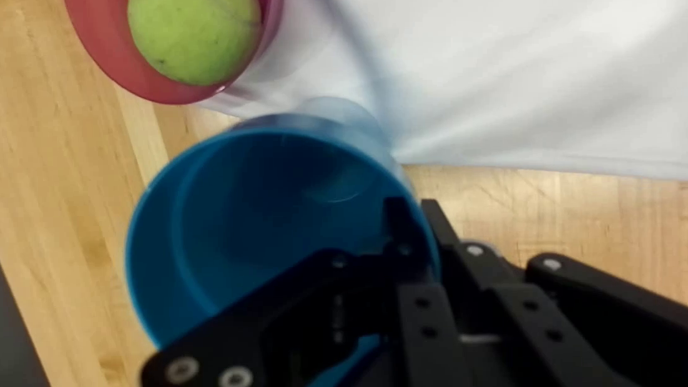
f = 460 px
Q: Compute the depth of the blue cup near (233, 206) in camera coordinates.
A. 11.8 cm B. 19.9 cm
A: B.
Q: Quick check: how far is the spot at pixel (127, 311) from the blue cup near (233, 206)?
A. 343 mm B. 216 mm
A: B.
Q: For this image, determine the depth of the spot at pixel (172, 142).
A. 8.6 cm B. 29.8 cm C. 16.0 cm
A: B.
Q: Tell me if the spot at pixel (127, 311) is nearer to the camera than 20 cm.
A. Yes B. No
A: B.
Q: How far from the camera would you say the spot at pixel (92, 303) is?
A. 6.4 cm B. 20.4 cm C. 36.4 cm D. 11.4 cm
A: C.
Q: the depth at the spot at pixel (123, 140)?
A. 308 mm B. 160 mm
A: A.
